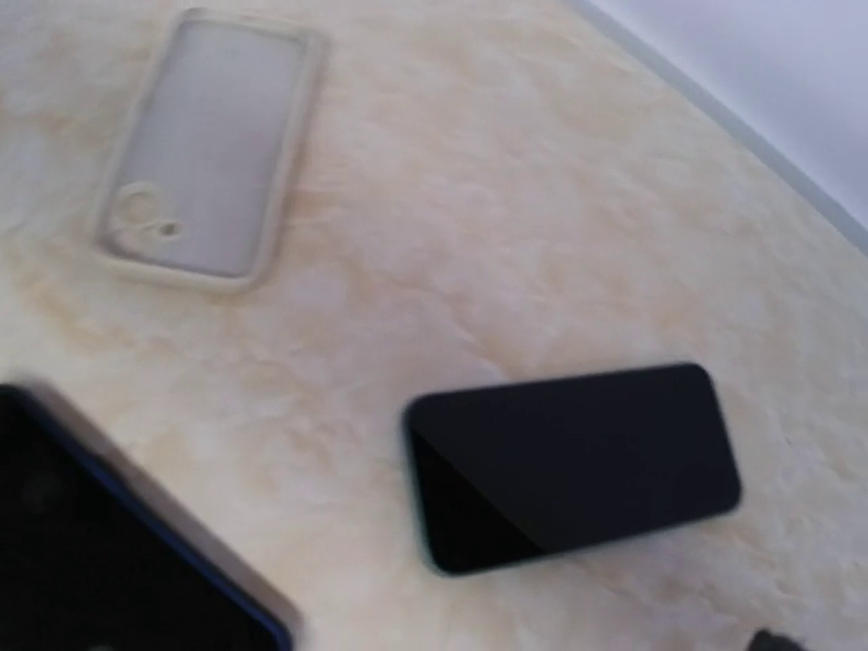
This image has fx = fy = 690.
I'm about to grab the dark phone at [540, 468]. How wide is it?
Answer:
6.9 cm.
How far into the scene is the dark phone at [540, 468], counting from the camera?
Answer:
26.7 cm.
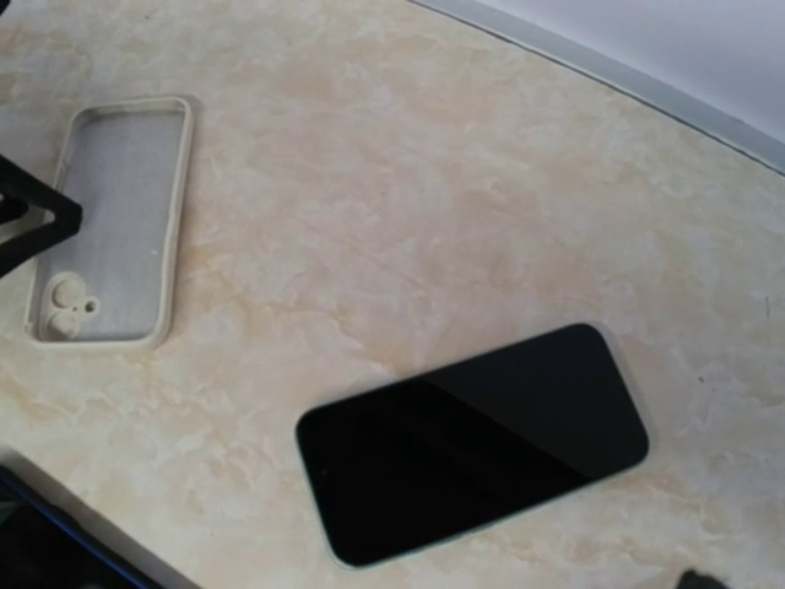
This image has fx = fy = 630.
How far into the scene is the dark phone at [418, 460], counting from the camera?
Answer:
25.8 cm.
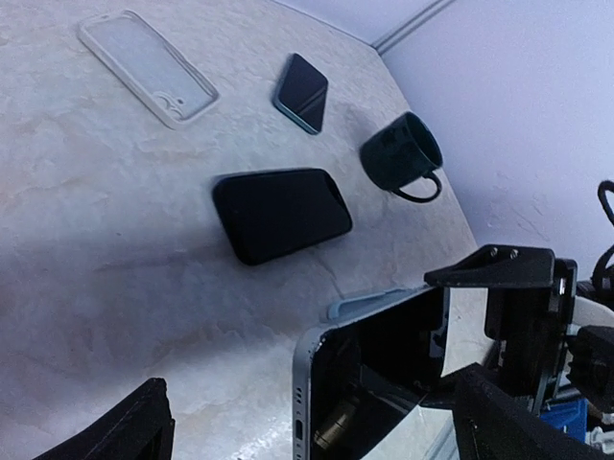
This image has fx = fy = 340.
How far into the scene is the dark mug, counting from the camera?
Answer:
41.2 cm.
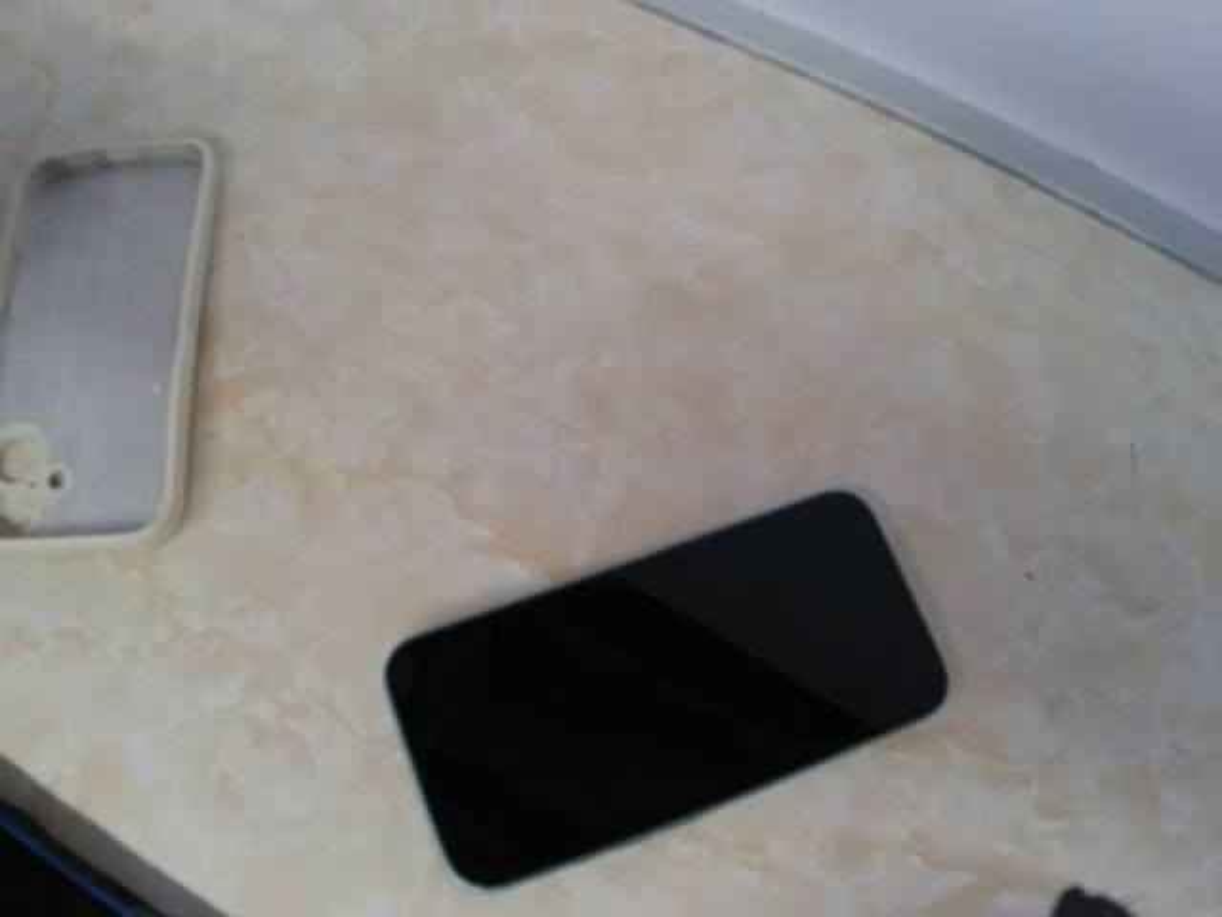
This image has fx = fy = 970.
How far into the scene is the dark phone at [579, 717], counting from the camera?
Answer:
25.2 cm.
